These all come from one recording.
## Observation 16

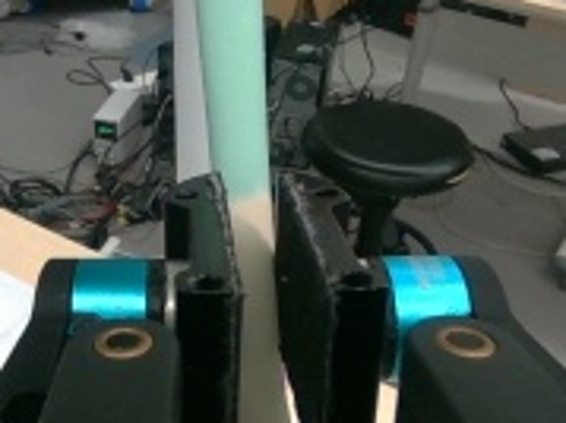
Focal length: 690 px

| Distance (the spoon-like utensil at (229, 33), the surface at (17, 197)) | 189 centimetres |
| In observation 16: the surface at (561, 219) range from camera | 203 centimetres |
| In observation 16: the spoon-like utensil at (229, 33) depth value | 11 centimetres |
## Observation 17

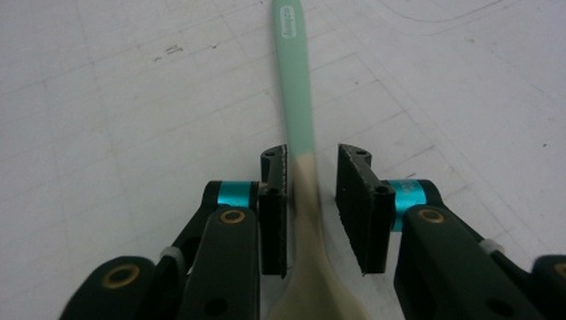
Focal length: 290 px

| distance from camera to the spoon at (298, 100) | 13 centimetres |
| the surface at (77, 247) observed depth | 10 centimetres |
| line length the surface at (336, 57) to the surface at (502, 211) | 9 centimetres |
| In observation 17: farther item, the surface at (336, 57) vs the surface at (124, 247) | The surface at (336, 57) |
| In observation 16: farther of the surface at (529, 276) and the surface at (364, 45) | The surface at (364, 45) |
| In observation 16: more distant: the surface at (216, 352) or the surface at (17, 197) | The surface at (17, 197) |
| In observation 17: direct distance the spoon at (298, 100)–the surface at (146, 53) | 8 centimetres |
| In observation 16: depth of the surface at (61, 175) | 198 centimetres |
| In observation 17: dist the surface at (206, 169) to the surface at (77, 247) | 5 centimetres |
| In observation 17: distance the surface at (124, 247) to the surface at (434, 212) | 10 centimetres |
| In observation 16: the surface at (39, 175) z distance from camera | 197 centimetres |
